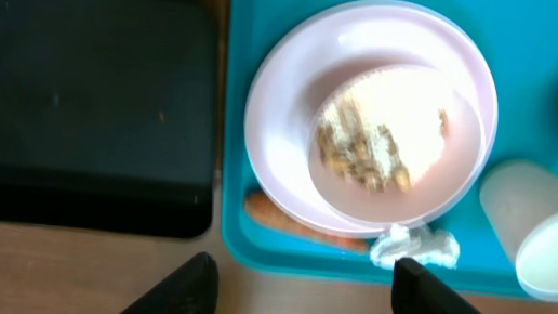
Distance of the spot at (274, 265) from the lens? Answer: 34.2 centimeters.
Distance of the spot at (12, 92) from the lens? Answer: 28.2 centimeters.
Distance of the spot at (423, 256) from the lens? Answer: 28.1 centimeters.
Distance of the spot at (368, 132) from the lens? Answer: 24.7 centimeters.
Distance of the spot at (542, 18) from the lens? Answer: 23.0 centimeters.
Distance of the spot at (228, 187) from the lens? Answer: 29.9 centimeters.
